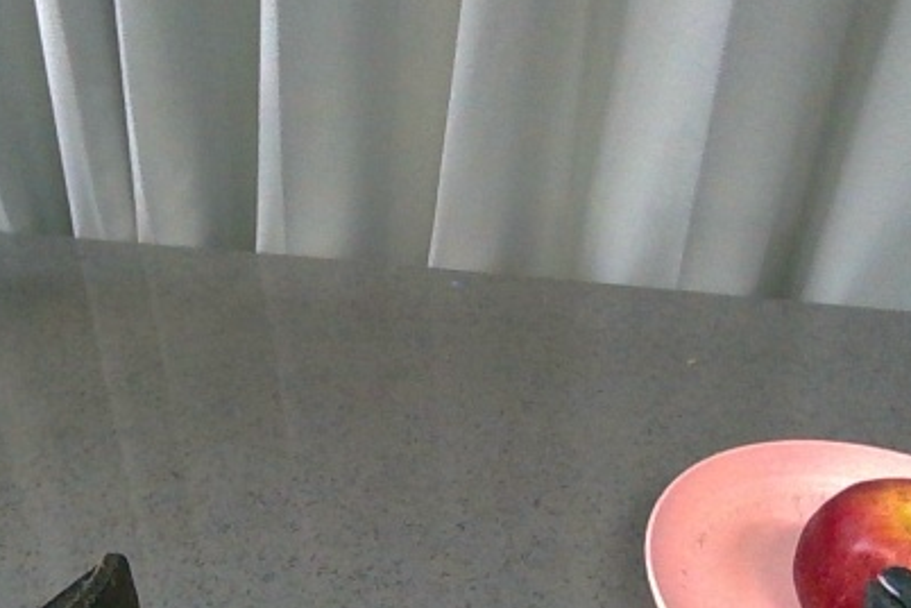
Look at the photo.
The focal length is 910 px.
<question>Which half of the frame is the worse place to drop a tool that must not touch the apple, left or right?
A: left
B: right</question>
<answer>B: right</answer>
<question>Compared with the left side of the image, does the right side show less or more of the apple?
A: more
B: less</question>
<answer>A: more</answer>
